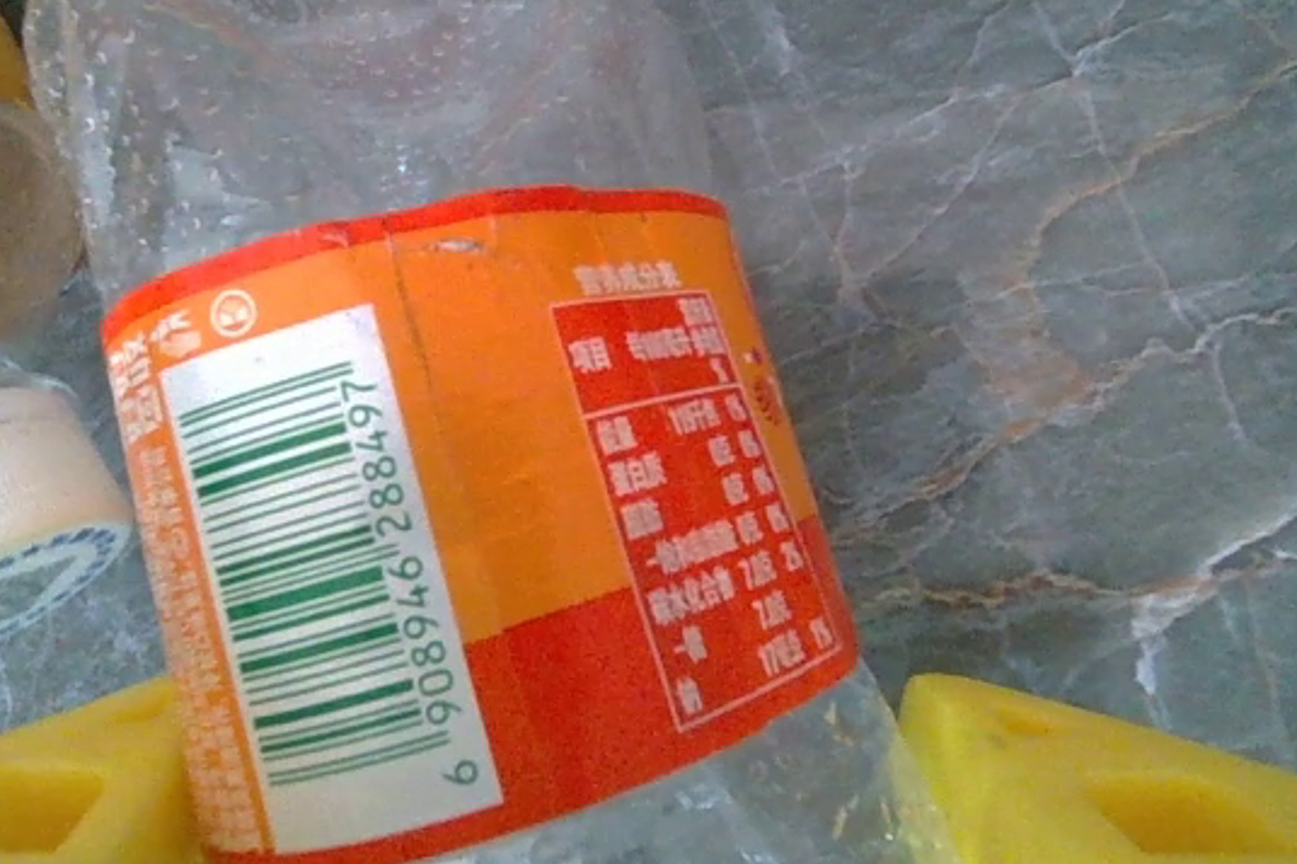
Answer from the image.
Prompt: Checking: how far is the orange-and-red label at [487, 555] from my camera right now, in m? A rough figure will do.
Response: 0.06 m.

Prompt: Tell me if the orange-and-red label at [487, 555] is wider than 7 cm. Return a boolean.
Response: False

